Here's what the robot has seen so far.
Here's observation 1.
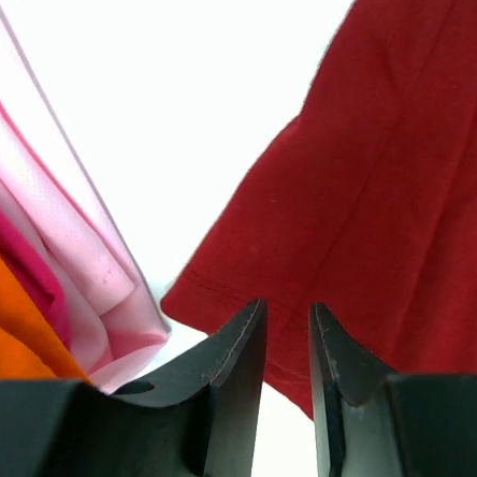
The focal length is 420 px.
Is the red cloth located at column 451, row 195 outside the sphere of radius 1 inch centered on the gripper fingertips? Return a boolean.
true

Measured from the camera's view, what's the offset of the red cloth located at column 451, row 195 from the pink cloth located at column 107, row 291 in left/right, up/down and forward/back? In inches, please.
5.2 inches right, 1.4 inches up, 0.9 inches back

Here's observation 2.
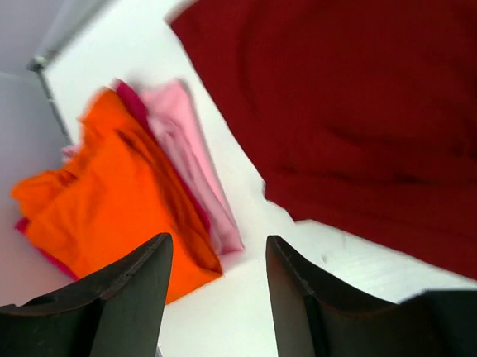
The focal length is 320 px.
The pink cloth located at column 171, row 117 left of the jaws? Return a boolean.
true

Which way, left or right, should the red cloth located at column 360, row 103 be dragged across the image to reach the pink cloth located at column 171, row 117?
left

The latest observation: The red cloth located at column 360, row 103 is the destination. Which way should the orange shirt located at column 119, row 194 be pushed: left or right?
right

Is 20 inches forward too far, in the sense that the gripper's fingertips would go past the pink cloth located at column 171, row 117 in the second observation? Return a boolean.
true

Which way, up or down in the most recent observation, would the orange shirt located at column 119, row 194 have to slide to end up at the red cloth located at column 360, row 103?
up

